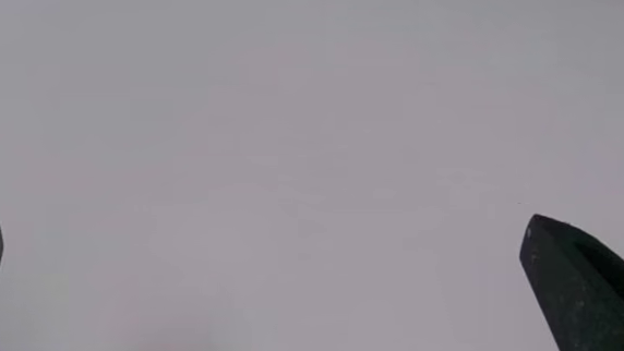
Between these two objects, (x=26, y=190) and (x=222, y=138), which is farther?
(x=222, y=138)

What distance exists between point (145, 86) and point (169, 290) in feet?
0.398

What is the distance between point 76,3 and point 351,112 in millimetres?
172

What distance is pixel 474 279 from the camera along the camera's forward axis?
309 mm

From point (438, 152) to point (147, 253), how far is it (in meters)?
0.146

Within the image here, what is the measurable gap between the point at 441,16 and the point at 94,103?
0.193m

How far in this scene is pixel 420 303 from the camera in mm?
300

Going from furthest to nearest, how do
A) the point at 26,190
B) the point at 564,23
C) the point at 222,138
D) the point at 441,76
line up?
1. the point at 564,23
2. the point at 441,76
3. the point at 222,138
4. the point at 26,190

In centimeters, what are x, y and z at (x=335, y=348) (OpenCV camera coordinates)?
(0.9, 7.0, 28.4)

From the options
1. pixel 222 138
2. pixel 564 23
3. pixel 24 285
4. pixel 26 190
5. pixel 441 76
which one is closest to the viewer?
pixel 24 285

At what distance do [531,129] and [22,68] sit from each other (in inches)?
10.34

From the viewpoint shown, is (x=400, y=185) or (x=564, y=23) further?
(x=564, y=23)

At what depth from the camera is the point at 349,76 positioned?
37.6 cm

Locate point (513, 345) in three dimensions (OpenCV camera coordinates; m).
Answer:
(0.080, 0.069, 0.292)

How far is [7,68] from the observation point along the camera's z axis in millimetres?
367

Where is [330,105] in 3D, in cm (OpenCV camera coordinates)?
(0.7, -3.4, 36.4)

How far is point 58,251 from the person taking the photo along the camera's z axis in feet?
0.990

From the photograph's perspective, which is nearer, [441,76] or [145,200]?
[145,200]

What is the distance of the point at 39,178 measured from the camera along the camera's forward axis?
325 mm

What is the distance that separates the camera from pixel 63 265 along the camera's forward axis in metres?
0.297

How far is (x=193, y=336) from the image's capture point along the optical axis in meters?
0.282

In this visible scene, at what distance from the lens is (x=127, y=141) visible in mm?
342
